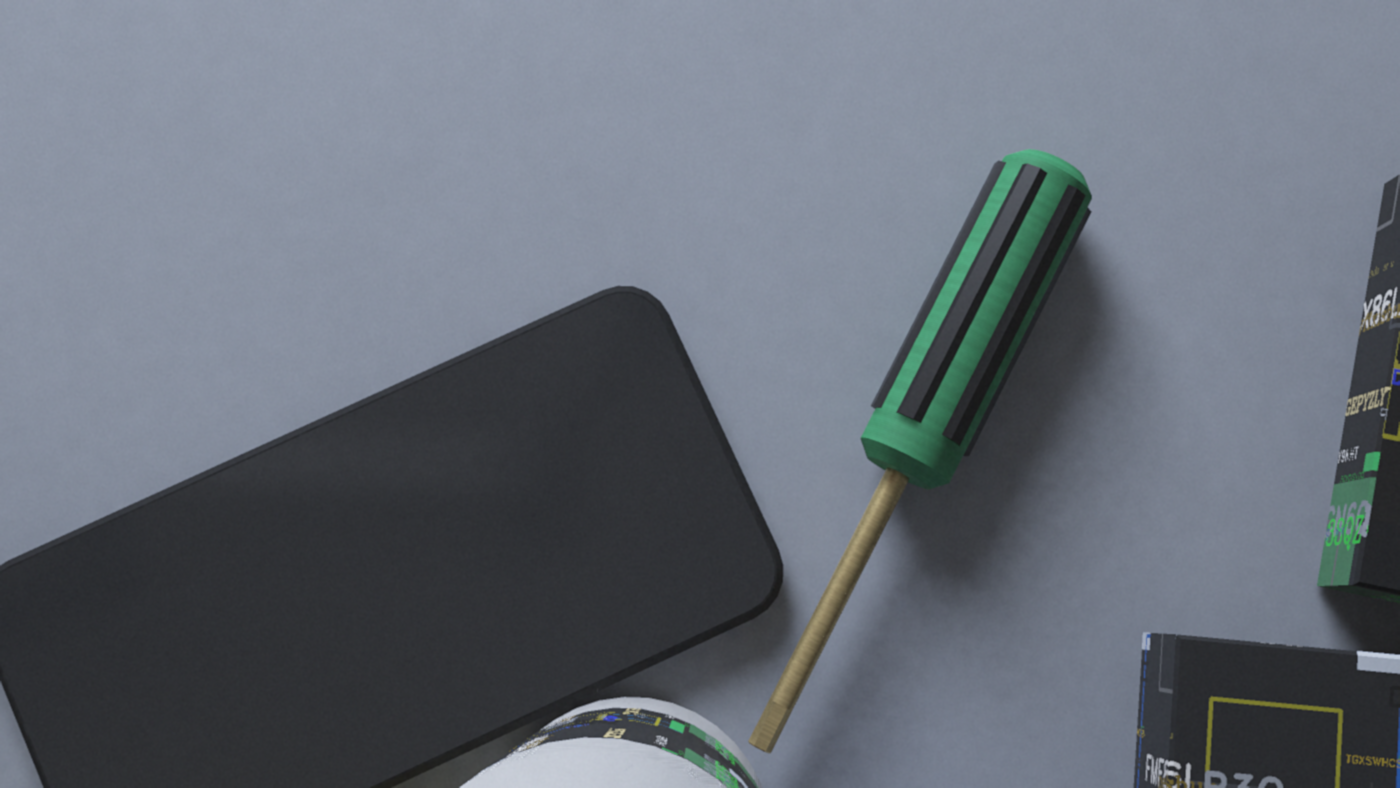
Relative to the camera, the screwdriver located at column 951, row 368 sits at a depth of 35.2cm.
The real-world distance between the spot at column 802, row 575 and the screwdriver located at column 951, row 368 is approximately 5.6cm.
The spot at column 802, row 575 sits 36.9cm from the camera.
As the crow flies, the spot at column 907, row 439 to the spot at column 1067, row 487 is 4.3cm.
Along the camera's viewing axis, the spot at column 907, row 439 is 35.1cm out.
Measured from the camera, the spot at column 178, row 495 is 36.4cm away.
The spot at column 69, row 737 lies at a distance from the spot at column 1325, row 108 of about 30.3cm.
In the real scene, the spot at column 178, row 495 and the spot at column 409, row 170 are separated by 8.6cm, point to point.
